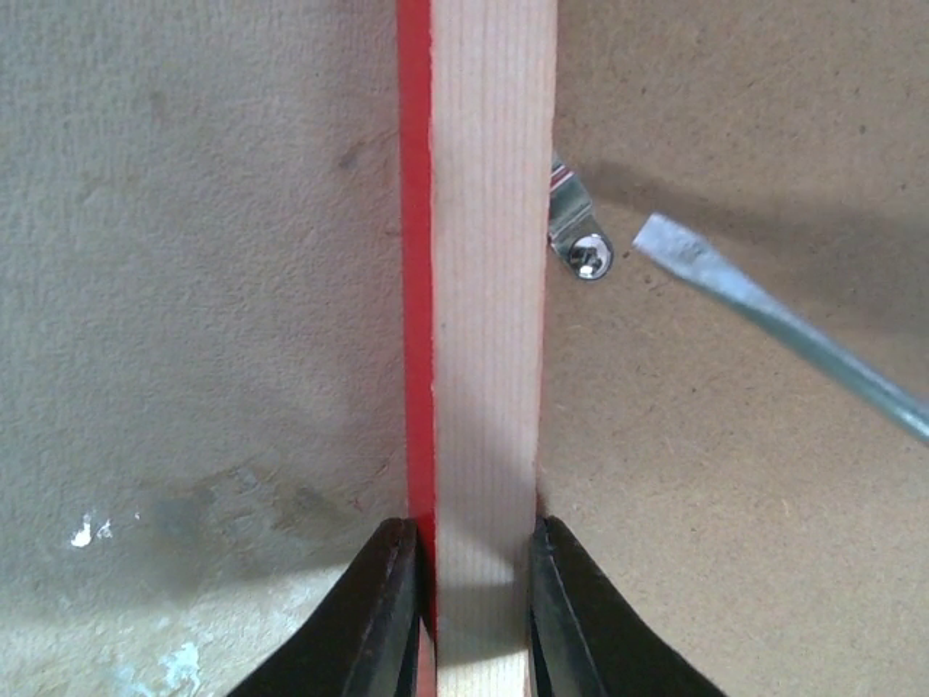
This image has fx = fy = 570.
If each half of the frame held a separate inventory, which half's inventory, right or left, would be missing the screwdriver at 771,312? left
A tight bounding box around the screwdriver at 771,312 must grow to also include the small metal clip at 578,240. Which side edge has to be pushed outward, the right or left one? left
